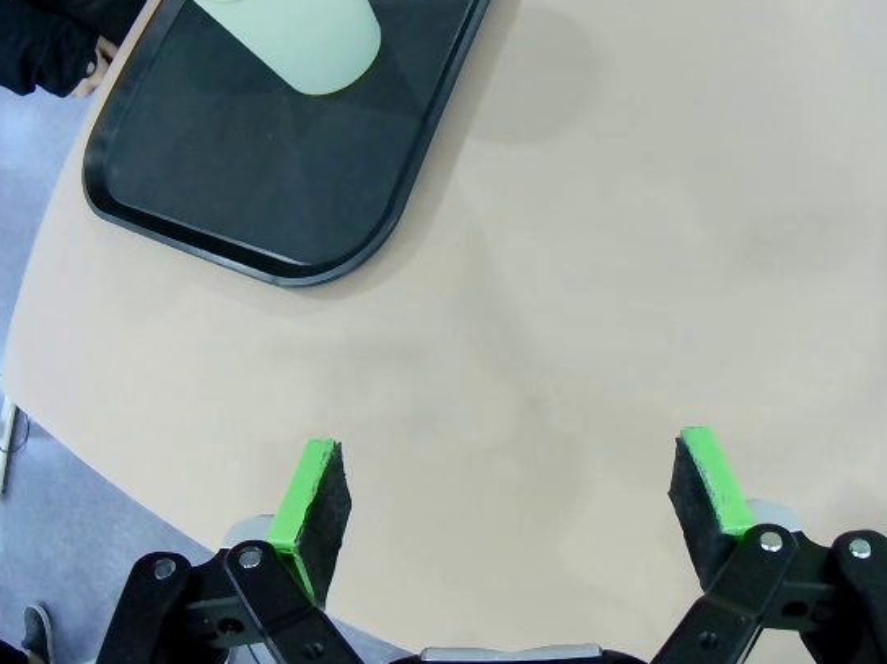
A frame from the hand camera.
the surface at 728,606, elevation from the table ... 0.195 meters
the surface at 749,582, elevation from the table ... 0.190 meters
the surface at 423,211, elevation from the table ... 0.000 meters
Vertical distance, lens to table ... 0.282 meters
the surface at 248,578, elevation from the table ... 0.197 meters
